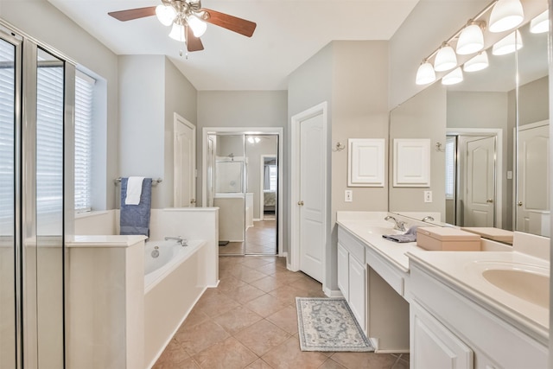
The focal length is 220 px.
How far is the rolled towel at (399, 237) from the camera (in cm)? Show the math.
Edges: (382, 237), (417, 227)
Real span ≈ 26.1 cm
Span in pixels = √((417 - 382)² + (237 - 227)²) = 36 px
Distance from the camera = focal length × real span / span in pixels = 220 × 26.1 / 36 = 159.5 cm
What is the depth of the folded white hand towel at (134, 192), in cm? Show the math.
Edges: (136, 176), (132, 205)
Real span ≈ 32.2 cm
Span in pixels = √((136 - 132)² + (205 - 176)²) = 29 px
Distance from the camera = focal length × real span / span in pixels = 220 × 32.2 / 29 = 244.3 cm
